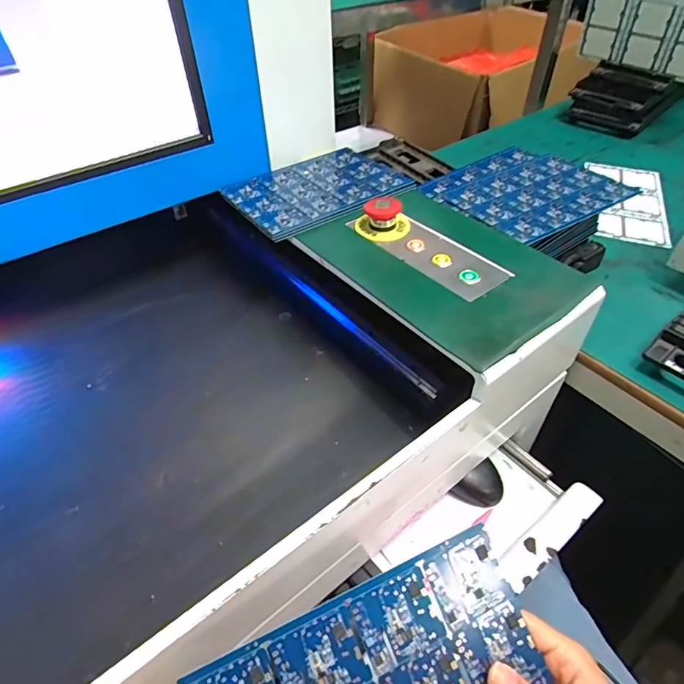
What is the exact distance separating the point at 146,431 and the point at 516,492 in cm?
39.2

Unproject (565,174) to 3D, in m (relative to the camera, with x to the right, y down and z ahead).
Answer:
(0.279, -0.209, 0.561)

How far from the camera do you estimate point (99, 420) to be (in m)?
0.483

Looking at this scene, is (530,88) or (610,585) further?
(530,88)

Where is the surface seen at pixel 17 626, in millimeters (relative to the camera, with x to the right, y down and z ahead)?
(-225, 197, 312)

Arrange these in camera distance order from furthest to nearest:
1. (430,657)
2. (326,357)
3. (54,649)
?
(326,357) → (54,649) → (430,657)

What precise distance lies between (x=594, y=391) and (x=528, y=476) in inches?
4.66

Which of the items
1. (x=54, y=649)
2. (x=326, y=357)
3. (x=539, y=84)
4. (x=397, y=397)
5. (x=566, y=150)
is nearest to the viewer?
(x=54, y=649)

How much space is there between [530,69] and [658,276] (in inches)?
27.79

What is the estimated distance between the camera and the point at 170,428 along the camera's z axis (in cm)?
42.9

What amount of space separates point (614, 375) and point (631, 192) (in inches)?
8.66

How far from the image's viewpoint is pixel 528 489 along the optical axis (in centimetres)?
48.9

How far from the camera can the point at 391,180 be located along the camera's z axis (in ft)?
1.798

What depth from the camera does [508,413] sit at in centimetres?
53.4

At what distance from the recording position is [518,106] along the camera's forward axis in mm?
1093

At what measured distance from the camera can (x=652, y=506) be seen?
615mm

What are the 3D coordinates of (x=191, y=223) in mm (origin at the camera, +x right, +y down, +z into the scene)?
(-227, -178, 677)

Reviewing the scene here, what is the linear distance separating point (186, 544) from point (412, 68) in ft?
4.472

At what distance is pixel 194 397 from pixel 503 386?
13.86 inches

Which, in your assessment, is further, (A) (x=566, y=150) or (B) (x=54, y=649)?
(A) (x=566, y=150)

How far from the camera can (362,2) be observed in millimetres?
599

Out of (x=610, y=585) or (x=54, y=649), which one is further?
(x=610, y=585)

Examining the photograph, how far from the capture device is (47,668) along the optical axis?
11.55 inches
